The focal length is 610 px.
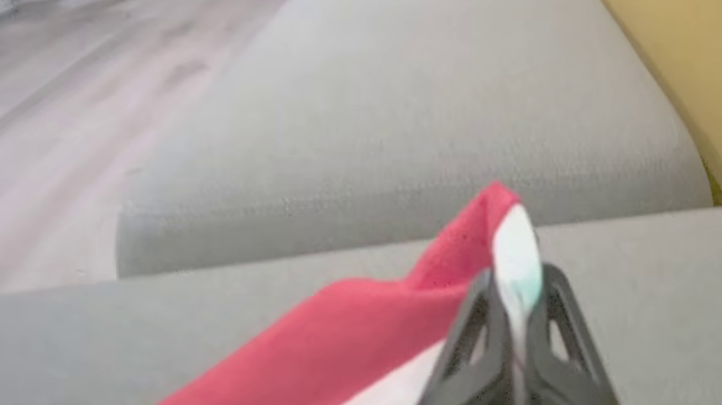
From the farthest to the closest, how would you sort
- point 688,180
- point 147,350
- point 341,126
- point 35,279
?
point 35,279, point 341,126, point 688,180, point 147,350

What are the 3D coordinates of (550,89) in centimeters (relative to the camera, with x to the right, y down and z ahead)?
(18.9, -11.6, 59.7)

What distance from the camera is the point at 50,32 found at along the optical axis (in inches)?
109.22

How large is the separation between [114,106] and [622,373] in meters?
1.825

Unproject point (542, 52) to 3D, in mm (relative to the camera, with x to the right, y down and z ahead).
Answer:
(204, -173, 678)

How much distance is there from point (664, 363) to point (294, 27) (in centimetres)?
75.4

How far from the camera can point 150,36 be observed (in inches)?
97.85

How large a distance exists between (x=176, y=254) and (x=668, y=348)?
0.432 m

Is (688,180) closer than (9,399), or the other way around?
(9,399)

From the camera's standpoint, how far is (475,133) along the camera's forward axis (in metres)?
0.549

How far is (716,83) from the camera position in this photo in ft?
1.805

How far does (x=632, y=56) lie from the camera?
673 millimetres

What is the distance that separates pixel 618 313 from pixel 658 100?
0.365m

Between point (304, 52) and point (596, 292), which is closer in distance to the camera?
point (596, 292)

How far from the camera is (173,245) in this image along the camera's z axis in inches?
22.67

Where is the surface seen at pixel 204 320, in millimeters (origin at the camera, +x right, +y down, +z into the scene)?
(-85, 67, 367)

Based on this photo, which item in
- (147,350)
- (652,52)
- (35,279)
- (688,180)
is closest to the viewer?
(147,350)

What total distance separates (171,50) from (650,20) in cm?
183.1

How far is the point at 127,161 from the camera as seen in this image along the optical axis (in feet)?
5.081

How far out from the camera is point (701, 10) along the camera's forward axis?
57.9 cm

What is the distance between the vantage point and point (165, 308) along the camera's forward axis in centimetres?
39.0

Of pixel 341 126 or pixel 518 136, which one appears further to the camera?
pixel 341 126

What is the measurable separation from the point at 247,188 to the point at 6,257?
35.47 inches
